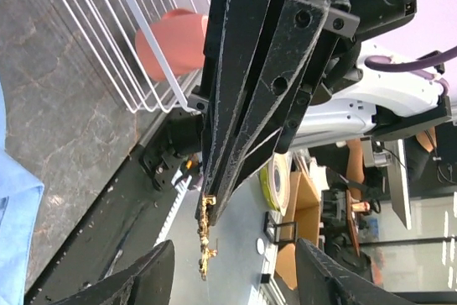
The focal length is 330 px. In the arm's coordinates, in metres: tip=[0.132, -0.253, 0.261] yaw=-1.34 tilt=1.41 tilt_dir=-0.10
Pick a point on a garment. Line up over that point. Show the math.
Garment: pixel (2, 192)
Spot straight below the gripper: left of the picture
Error right in the picture ≈ 0.016 m
Error up in the picture ≈ 0.063 m
Picture right, in the arm's axes = (cos(yaw), sin(yaw)) = (cos(-1.34), sin(-1.34)) = (0.229, -0.973)
Picture up, in the arm's axes = (-sin(yaw), cos(yaw)) = (0.973, 0.229)
Move = error right · picture right + error up · picture up = 0.016 · (0.229, -0.973) + 0.063 · (0.973, 0.229) = (0.065, -0.001) m
Target = tip + move = (0.132, -0.253) + (0.065, -0.001) = (0.197, -0.254) m
Distance to move = √(0.065² + (-0.001)²) = 0.065 m
Lined up before moving (within 0.02 m)? 0.065 ≥ 0.02, so no
